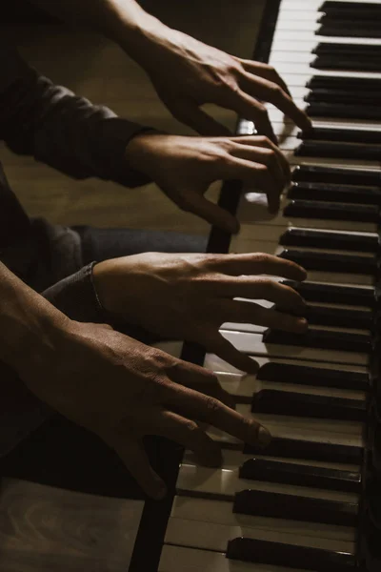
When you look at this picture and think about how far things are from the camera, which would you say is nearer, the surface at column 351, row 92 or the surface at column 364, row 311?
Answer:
surface at column 364, row 311
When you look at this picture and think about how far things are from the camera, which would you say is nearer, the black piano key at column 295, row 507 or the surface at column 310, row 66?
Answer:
black piano key at column 295, row 507
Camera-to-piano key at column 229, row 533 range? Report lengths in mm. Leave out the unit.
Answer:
747
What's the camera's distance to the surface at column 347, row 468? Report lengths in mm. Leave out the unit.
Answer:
769
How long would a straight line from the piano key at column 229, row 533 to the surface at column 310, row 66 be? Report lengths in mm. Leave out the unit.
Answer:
525
